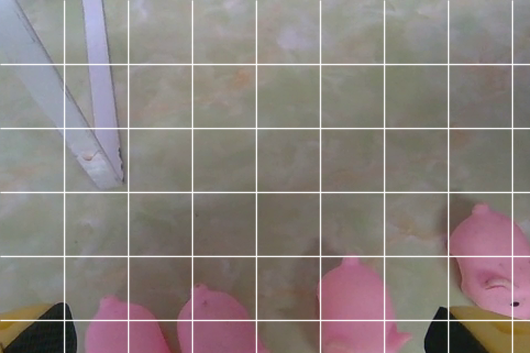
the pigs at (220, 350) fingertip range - 76 millimetres
